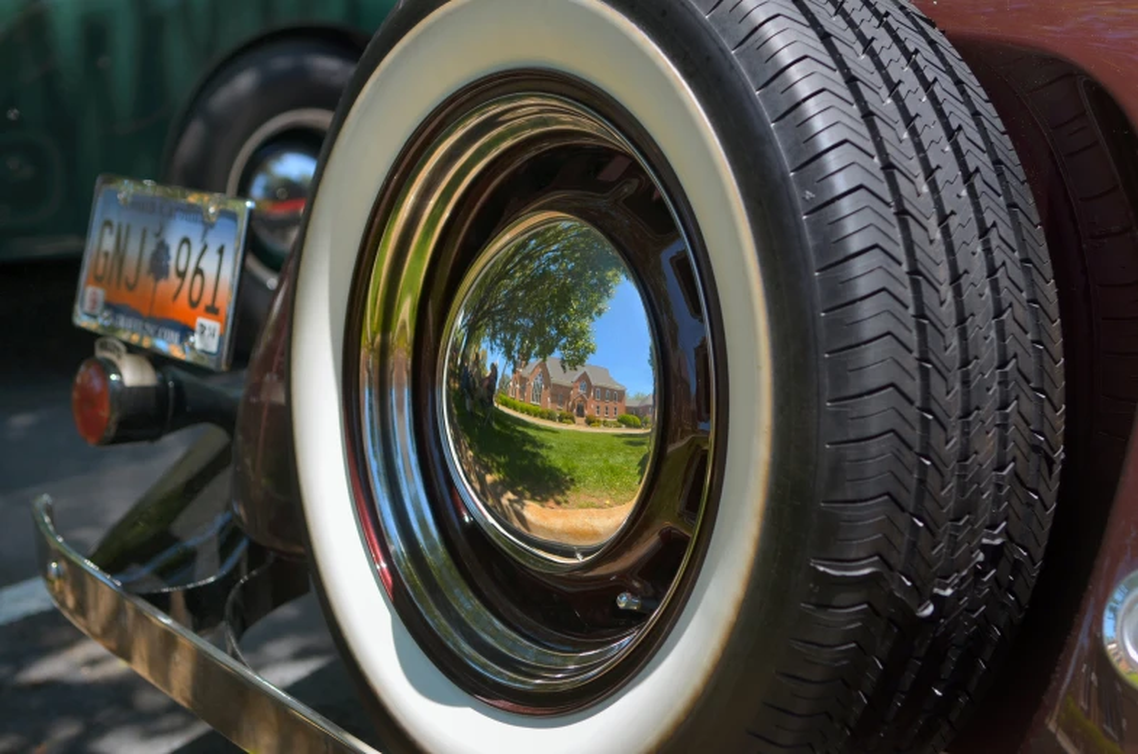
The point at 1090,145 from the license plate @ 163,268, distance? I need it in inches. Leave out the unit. 34.4
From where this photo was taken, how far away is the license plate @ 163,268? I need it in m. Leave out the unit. 1.636
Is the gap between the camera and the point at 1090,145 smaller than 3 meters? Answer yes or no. yes
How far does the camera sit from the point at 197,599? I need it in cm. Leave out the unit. 160.8
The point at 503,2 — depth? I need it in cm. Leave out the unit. 120.4
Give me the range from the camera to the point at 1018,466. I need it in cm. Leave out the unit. 109.4
